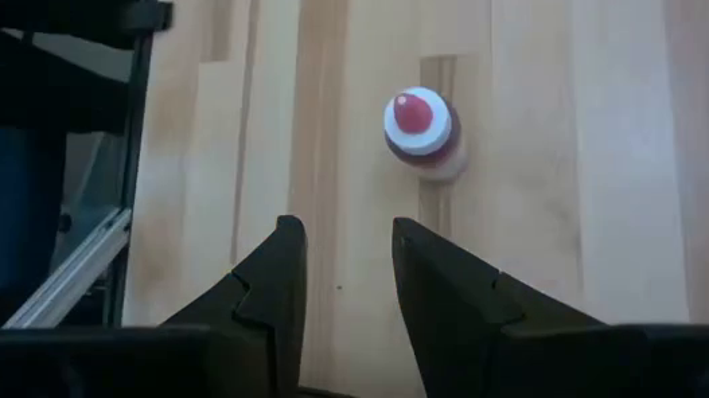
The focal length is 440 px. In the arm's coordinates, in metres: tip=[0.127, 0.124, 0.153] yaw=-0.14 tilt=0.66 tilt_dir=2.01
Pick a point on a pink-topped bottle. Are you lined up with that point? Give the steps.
Pink-topped bottle: at (424, 140)
Where the gripper would land if it went straight down: (434, 236)
Gap right in the image ≈ 0.010 m (measured parallel to the ground, though from here the point appears left of the landing spot)
Gap up in the image ≈ 0.038 m
Image right, in the arm's axes = (cos(yaw), sin(yaw)) = (cos(-0.14), sin(-0.14)) = (0.990, -0.140)
Image up, in the arm's axes = (-sin(yaw), cos(yaw)) = (0.140, 0.990)
Move = gap right × image right + gap up × image up = 0.010 × (0.990, -0.140) + 0.038 × (0.140, 0.990) = (0.015, 0.036) m
New position = tip + move = (0.127, 0.124) + (0.015, 0.036) = (0.142, 0.160) m
Distance to move = √(0.015² + 0.036²) = 0.039 m
Lined up (within 0.02 m)? 0.039 ≥ 0.02, so no
